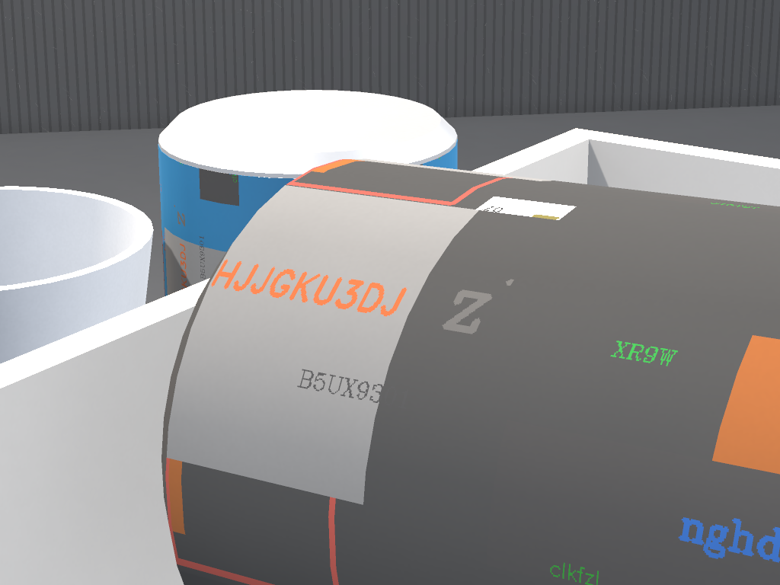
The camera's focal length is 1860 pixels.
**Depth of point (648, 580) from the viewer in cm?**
21.7 centimetres

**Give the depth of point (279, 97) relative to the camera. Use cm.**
48.3 centimetres

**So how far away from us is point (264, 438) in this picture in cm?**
24.8 centimetres

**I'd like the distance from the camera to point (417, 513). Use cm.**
23.5 centimetres

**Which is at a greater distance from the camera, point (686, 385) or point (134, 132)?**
point (134, 132)

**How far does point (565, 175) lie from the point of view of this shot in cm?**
39.2 centimetres

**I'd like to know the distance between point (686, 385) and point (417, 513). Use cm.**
3.9 centimetres

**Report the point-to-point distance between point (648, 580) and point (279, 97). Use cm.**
28.5 centimetres

